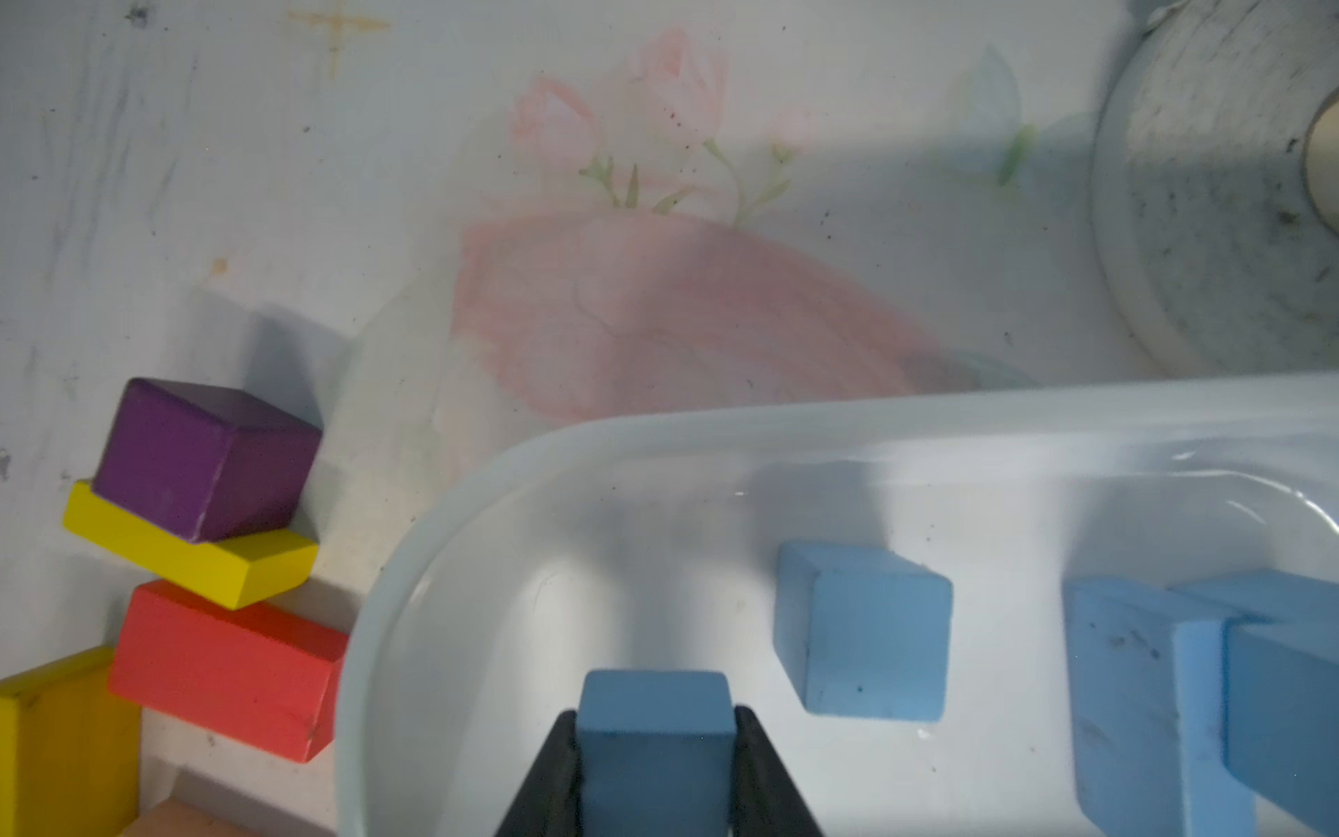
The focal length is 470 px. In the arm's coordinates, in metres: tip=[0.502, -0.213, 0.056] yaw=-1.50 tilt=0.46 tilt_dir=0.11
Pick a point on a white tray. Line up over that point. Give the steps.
White tray: at (597, 553)
Going straight down, the gripper lands at: (654, 713)
Error right in the image ≈ -0.016 m
Error up in the image ≈ 0.023 m
Image right, in the arm's axes = (cos(yaw), sin(yaw)) = (cos(-1.50), sin(-1.50)) = (0.071, -0.997)
Image up, in the arm's axes = (-sin(yaw), cos(yaw)) = (0.997, 0.071)
Move = error right × image right + error up × image up = -0.016 × (0.071, -0.997) + 0.023 × (0.997, 0.071) = (0.022, 0.018) m
Goal = tip + move = (0.502, -0.213) + (0.022, 0.018) = (0.524, -0.195) m
Distance to move = √(0.022² + 0.018²) = 0.028 m
Lined up already (within 0.02 m)? 0.028 ≥ 0.02, so no
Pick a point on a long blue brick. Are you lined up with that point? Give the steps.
Long blue brick: at (1155, 782)
Going straight down, the gripper lands at: (654, 713)
Error right in the image ≈ 0.110 m
Error up in the image ≈ -0.018 m
Image right, in the arm's axes = (cos(yaw), sin(yaw)) = (cos(-1.50), sin(-1.50)) = (0.071, -0.997)
Image up, in the arm's axes = (-sin(yaw), cos(yaw)) = (0.997, 0.071)
Move = error right × image right + error up × image up = 0.110 × (0.071, -0.997) + (-0.018) × (0.997, 0.071) = (-0.010, -0.111) m
Goal = tip + move = (0.502, -0.213) + (-0.010, -0.111) = (0.492, -0.324) m
Distance to move = √((-0.010)² + (-0.111)²) = 0.111 m
Lined up (within 0.02 m)? 0.111 ≥ 0.02, so no
